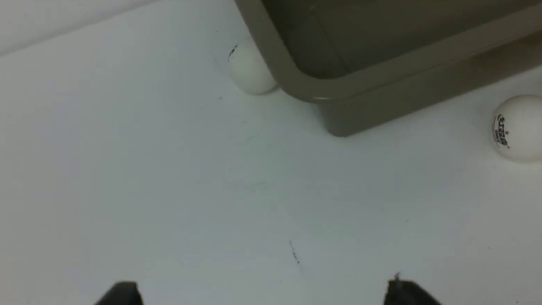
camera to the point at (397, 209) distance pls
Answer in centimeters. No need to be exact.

39 cm

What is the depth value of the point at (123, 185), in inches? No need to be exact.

17 in

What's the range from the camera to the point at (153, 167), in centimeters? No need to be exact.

43 cm

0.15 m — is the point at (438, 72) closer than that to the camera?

no

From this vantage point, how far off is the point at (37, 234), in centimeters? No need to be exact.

41 cm

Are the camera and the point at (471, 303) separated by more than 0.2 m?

yes

